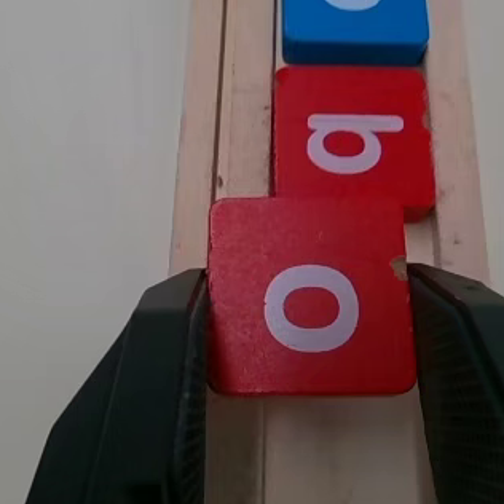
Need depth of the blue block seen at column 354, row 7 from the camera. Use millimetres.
116 millimetres

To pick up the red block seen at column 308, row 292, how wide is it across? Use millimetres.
29 millimetres

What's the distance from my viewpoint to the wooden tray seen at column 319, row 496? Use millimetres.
98 millimetres

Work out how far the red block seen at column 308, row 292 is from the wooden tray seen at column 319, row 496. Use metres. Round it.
0.03 metres

